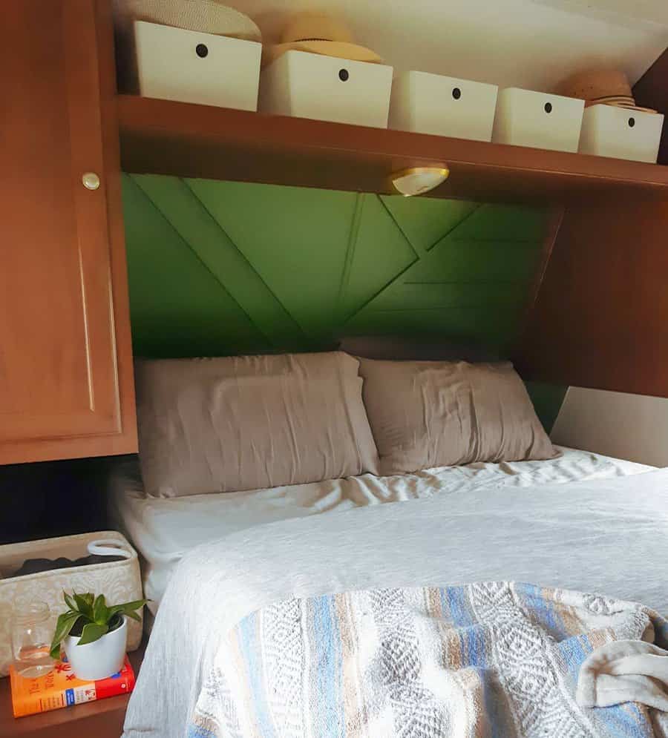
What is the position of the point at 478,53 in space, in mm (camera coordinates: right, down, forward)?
(471, -1029, 2109)

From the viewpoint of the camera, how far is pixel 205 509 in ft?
5.80

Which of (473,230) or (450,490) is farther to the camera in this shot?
(473,230)

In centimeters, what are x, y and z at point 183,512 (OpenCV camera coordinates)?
(-40, 39, 173)

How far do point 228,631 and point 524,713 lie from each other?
523 millimetres

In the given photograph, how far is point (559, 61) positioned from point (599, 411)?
1.42 m

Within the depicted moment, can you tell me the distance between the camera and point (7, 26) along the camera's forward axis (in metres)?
1.43

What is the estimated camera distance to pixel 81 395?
1.60 meters

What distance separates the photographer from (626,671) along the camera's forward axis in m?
0.79

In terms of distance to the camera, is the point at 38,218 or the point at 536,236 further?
the point at 536,236

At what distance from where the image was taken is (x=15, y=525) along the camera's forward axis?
2.22 meters

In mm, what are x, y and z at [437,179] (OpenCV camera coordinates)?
(333, -608, 2078)

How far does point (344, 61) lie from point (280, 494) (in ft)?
4.06

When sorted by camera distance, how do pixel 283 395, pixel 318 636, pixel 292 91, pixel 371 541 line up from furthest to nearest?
1. pixel 283 395
2. pixel 292 91
3. pixel 371 541
4. pixel 318 636

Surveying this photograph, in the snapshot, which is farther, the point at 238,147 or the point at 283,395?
the point at 283,395

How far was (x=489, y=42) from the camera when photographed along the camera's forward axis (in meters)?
2.07

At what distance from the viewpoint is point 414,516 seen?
1587mm

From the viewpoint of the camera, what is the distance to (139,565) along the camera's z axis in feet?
5.46

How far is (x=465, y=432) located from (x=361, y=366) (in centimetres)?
44

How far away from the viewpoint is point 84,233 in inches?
60.8

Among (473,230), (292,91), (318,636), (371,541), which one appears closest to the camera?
(318,636)

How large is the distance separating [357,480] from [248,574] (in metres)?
0.87

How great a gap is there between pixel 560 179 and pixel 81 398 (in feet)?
5.47
